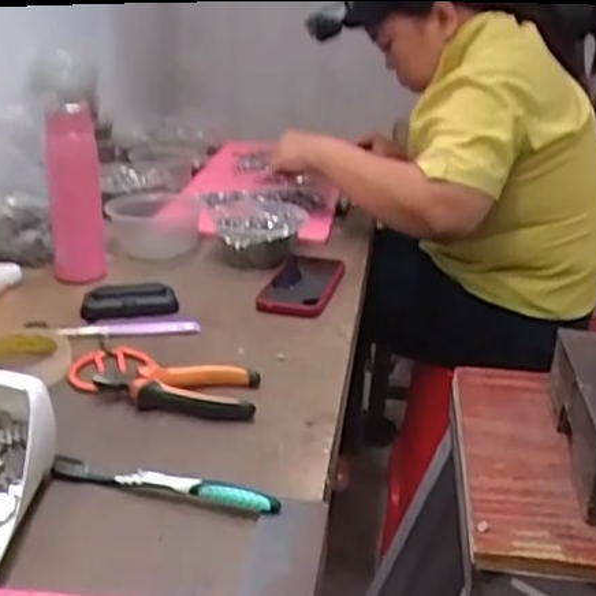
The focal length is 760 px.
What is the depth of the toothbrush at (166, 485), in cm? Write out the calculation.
Opposite edges: (53, 465), (282, 505)
Real size parallel to the image plane ~ 17.9 cm
Size in pixels = sqrt((282 - 53)**2 + (505 - 465)**2) = 232 px
Distance from the camera = focal length * real size / size in pixels = 760 * 17.9 / 232 = 58.6 cm
